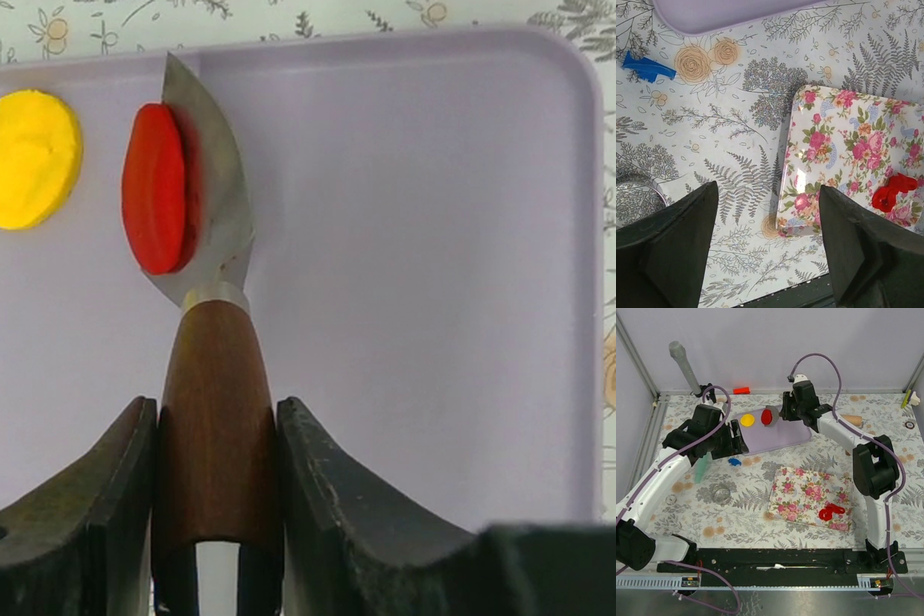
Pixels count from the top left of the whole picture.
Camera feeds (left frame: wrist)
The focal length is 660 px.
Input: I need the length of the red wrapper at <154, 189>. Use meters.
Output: around 0.062 m
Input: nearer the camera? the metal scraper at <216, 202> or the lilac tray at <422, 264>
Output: the metal scraper
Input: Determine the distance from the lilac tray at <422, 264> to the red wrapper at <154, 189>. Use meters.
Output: around 0.108 m
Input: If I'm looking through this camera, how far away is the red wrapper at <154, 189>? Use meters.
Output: around 0.240 m
